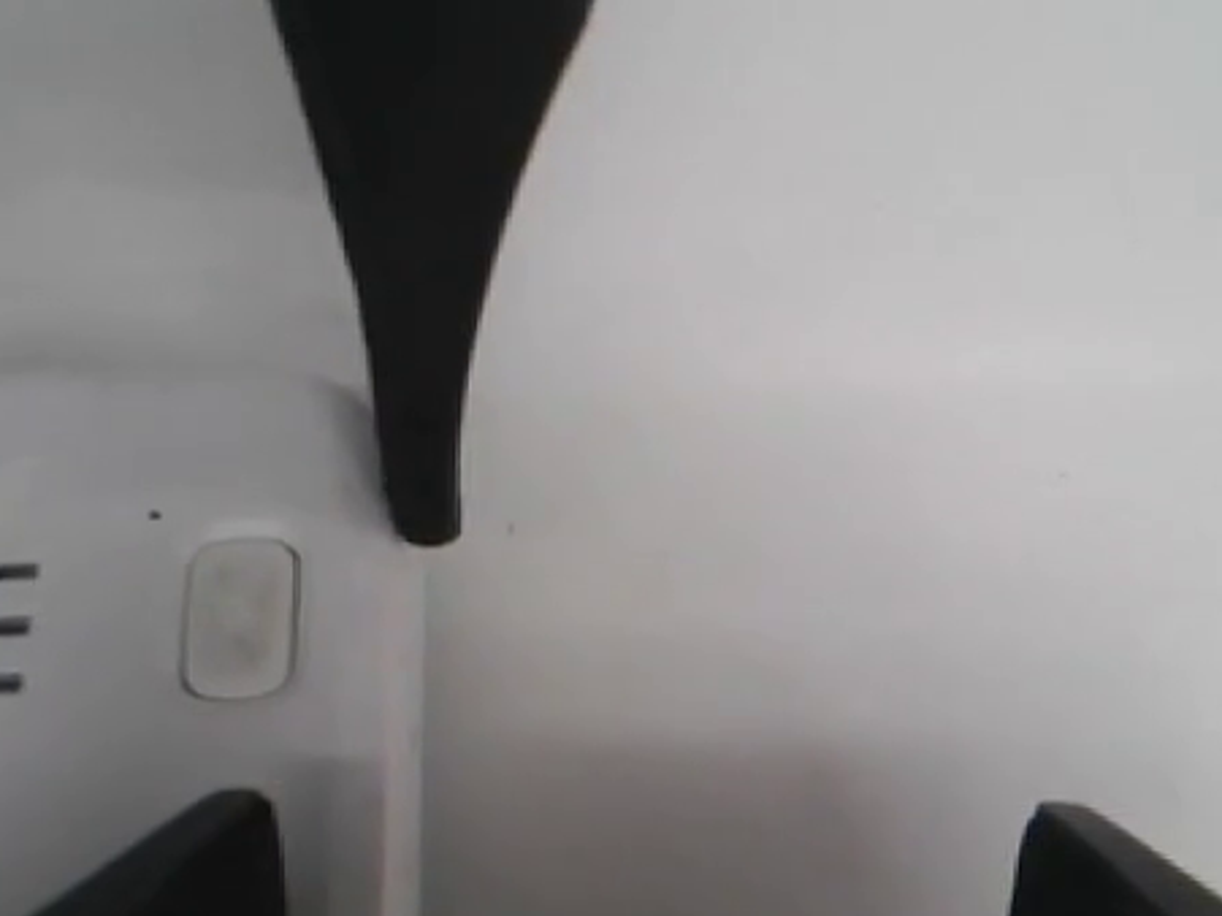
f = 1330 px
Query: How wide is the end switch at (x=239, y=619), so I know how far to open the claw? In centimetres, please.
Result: 1.1 cm.
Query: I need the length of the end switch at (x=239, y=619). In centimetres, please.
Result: 1.6 cm.
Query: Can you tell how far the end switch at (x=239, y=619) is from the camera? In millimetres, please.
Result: 129 mm.
